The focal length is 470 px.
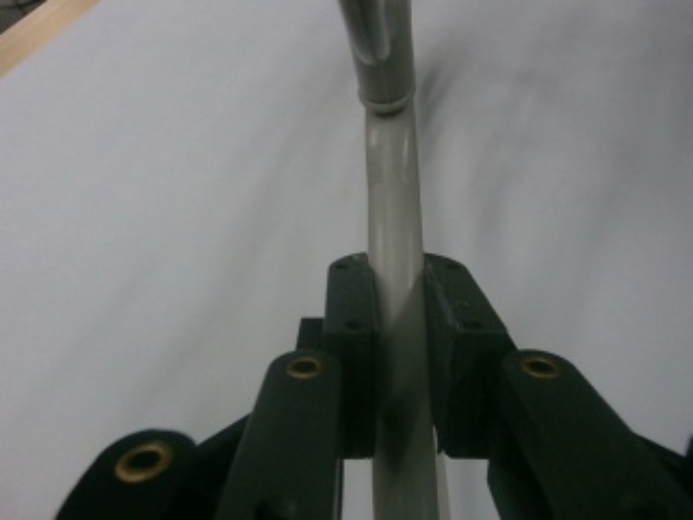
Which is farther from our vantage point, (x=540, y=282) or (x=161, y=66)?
(x=161, y=66)

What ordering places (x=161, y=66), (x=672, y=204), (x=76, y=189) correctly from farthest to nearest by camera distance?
(x=161, y=66)
(x=76, y=189)
(x=672, y=204)

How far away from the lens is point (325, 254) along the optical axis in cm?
25.0

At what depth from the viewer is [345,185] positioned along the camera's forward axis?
0.274m

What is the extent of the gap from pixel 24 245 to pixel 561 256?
0.979 feet

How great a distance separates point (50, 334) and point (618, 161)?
320 millimetres

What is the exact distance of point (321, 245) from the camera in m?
0.253

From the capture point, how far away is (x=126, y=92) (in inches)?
13.50

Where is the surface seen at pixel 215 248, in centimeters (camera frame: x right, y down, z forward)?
(-7.2, -0.6, 26.0)

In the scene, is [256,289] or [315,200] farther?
[315,200]

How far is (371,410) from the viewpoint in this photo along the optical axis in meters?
0.078

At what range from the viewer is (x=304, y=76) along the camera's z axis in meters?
0.330

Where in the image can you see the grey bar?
(388, 196)

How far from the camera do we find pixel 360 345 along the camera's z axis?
3.00 inches

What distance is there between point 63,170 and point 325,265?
192 millimetres

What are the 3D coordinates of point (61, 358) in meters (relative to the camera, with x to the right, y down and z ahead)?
(-0.140, 0.049, 0.233)

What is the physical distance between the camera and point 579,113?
0.284m

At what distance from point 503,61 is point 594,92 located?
6.2 centimetres
